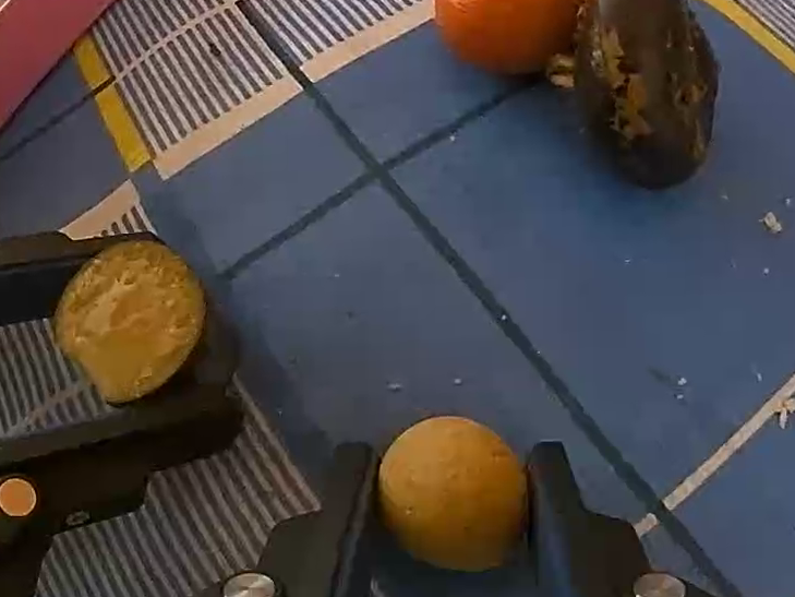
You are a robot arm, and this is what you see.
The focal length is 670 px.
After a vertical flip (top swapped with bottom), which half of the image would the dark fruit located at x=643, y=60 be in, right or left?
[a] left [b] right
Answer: [b] right
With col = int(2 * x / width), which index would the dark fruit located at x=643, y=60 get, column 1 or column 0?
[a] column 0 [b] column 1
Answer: [b] column 1
